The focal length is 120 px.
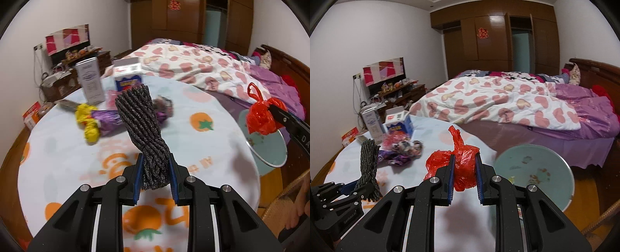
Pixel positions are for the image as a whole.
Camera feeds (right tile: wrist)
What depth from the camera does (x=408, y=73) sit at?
245.1 cm

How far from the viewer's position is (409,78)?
8.288 ft

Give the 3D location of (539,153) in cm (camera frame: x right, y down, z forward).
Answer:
(22.7, 7.8, 29.8)

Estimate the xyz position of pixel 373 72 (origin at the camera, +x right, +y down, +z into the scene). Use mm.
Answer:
(-1559, -940, 1458)

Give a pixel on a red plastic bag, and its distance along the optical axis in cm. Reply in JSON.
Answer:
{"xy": [463, 165], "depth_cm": 10.4}

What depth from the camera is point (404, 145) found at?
263mm

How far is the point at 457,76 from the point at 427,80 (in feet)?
6.063

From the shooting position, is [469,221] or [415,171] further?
[415,171]

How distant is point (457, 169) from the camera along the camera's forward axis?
0.338 ft

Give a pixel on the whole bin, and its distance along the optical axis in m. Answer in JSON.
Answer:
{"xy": [533, 170], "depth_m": 0.331}

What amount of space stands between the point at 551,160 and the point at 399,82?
7.689ft

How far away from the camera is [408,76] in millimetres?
2470

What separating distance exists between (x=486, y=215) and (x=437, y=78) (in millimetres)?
4008

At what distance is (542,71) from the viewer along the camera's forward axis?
7.693 ft

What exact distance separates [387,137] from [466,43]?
3.391m

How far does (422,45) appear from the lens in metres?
2.625

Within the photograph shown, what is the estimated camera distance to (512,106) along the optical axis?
0.734m

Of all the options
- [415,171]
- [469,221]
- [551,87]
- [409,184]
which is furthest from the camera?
[551,87]
